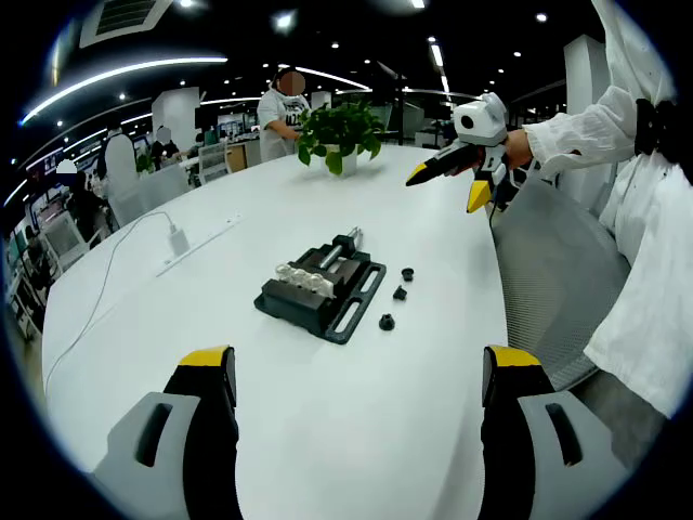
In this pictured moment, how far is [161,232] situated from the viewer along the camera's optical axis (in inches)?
19.25

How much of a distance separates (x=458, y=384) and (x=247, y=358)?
0.223 m

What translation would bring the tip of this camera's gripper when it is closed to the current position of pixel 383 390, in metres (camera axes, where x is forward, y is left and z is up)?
(0.071, -0.023, -0.072)

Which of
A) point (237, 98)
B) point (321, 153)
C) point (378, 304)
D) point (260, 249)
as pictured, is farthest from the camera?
point (237, 98)

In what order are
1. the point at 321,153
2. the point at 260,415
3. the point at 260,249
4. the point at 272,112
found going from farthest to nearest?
1. the point at 272,112
2. the point at 321,153
3. the point at 260,249
4. the point at 260,415

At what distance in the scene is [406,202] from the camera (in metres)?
0.605

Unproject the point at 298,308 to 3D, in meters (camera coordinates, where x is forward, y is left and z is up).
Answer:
(0.232, 0.061, -0.059)

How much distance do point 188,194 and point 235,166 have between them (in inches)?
155.26

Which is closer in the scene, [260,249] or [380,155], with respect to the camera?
[260,249]

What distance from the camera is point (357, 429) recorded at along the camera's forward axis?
15.3 cm

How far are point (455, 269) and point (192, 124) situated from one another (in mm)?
6249

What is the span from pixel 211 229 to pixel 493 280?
2.001ft

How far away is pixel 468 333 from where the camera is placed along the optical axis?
239mm

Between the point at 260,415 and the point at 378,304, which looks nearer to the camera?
the point at 260,415

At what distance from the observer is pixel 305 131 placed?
29.76 inches

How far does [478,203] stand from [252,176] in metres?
1.007

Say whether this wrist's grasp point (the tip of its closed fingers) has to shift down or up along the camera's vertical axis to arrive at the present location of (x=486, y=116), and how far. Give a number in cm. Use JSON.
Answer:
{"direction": "up", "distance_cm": 24.1}

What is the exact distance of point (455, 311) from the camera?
0.886 feet

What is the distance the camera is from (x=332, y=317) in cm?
25.5

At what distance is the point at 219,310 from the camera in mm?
269

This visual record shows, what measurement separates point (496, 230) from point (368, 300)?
0.365m

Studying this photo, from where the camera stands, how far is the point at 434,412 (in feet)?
0.533

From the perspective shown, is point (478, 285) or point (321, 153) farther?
point (321, 153)

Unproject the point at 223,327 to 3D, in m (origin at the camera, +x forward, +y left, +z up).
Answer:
(0.244, 0.167, -0.095)

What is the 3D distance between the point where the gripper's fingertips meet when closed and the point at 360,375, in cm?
10.6

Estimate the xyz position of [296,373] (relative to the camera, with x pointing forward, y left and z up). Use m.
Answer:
(0.202, 0.060, -0.121)

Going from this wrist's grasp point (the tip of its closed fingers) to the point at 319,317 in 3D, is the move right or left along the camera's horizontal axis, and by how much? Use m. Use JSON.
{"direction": "left", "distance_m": 0.041}
